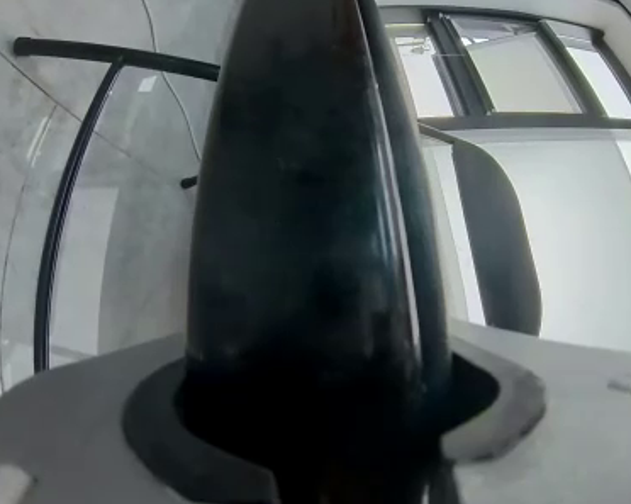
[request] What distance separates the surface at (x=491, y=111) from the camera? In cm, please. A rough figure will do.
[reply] 84 centimetres.
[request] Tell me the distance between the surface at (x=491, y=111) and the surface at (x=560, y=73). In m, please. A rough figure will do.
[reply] 0.81 metres.
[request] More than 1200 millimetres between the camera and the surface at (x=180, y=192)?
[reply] No.
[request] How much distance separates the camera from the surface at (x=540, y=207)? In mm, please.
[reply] 837 millimetres.
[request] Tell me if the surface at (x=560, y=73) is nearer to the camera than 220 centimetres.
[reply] Yes.
